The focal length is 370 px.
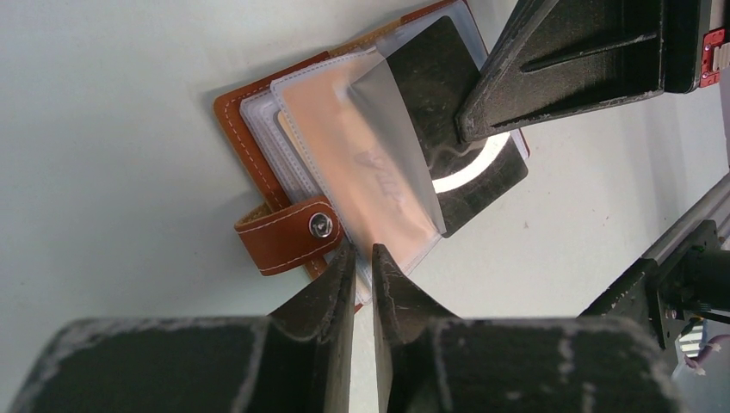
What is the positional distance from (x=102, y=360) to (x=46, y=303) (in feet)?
0.34

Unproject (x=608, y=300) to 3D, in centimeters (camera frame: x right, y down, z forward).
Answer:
(20.2, 7.8, 30.7)

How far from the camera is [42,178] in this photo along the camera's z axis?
107 mm

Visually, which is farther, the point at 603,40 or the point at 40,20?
the point at 603,40

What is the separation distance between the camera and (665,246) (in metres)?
0.38

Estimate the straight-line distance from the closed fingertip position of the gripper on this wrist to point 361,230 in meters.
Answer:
0.009

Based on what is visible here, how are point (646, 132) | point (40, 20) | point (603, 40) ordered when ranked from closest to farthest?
point (40, 20)
point (603, 40)
point (646, 132)

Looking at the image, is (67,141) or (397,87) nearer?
(67,141)

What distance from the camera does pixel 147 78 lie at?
4.84 inches

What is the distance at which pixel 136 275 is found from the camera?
12.0 centimetres

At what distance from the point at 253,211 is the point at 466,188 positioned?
3.83 inches

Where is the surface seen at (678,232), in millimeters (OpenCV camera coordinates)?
(343, 27, 402)

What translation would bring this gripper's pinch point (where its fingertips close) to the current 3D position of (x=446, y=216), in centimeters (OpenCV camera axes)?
(3.9, -1.4, 2.4)

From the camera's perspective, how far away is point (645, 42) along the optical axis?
14.5cm

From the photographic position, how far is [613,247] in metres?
0.32

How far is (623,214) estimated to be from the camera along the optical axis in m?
0.33

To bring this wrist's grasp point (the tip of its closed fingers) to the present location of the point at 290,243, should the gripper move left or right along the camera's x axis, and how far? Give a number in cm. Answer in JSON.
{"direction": "left", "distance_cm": 2.5}

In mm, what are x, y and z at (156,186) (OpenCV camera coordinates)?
(-71, -7, 124)

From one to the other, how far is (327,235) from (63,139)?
8.7 cm

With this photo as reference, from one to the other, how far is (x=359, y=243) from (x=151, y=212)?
0.245 feet

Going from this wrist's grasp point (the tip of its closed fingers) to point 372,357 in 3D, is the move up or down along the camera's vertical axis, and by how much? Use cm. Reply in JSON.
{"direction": "down", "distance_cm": 5.2}

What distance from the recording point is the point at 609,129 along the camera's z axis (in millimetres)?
317

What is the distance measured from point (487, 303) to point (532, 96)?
0.394 ft

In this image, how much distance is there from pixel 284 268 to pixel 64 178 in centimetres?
7.2

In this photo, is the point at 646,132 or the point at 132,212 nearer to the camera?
the point at 132,212

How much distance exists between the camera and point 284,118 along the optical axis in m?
0.13

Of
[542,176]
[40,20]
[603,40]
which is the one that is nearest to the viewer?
[40,20]
